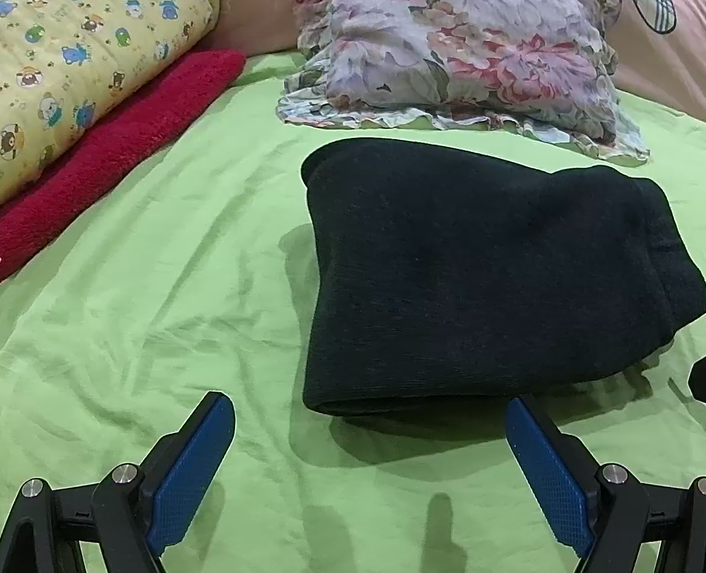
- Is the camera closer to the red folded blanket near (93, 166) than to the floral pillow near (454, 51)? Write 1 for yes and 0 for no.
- 1
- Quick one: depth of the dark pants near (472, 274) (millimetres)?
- 162mm
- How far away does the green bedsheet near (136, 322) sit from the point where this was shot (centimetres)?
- 20.3cm
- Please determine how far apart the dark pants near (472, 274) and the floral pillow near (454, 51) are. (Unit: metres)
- 0.326m
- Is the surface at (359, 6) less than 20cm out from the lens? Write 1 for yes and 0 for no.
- 0
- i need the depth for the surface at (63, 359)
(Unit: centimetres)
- 18.0cm
